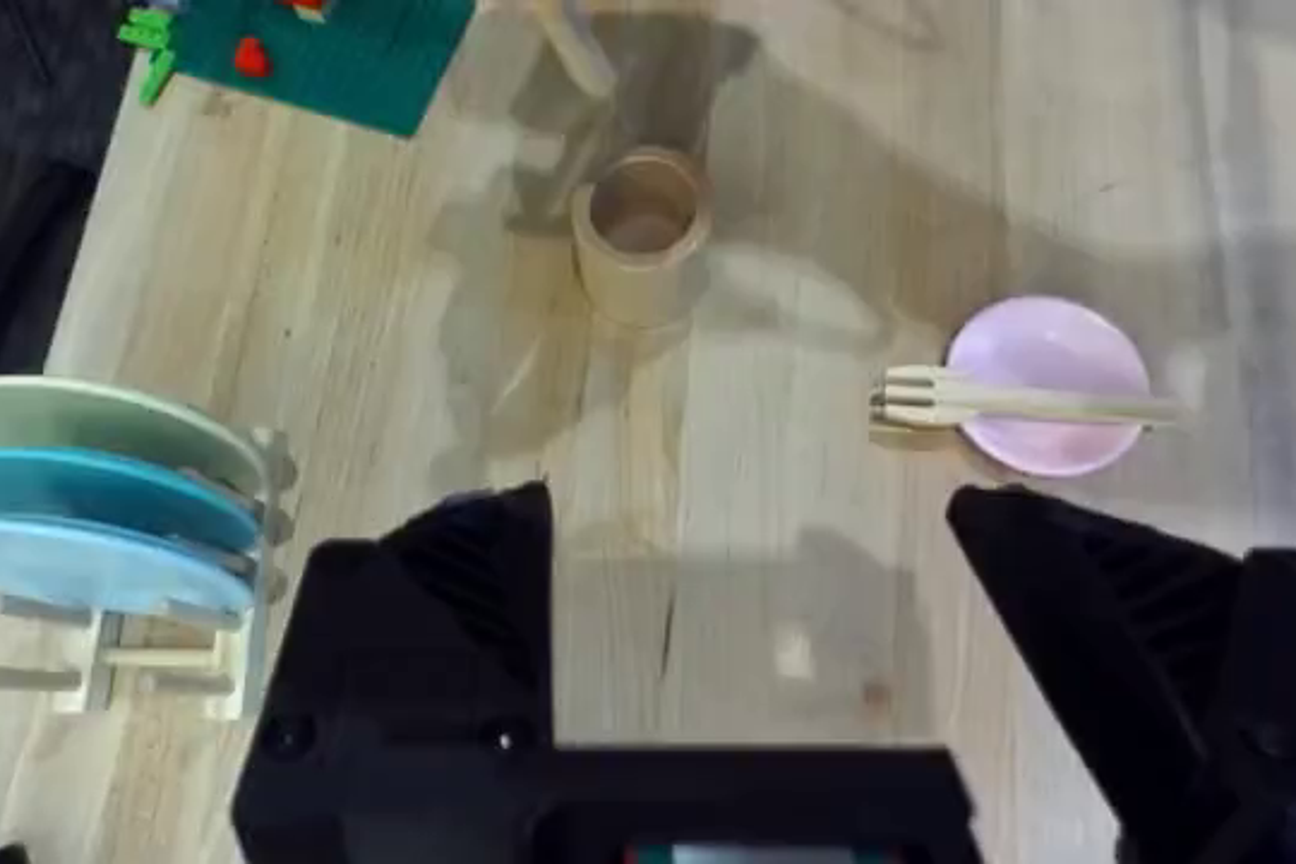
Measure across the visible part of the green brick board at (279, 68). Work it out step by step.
Physical size ≈ 14.7 cm
Opposite edges: (178, 68), (445, 68)
Size in the image = 445 - 178 = 267 px
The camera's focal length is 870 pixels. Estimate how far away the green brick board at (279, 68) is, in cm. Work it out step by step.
Depth = focal length · physical size / size in the image = 870 · 14.7 / 267 = 47.9 cm
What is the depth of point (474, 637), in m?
0.118
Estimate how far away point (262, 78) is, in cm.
46.4
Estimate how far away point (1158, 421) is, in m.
0.350
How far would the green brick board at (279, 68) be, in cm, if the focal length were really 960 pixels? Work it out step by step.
Depth = focal length · physical size / size in the image = 960 · 14.7 / 267 = 52.9 cm
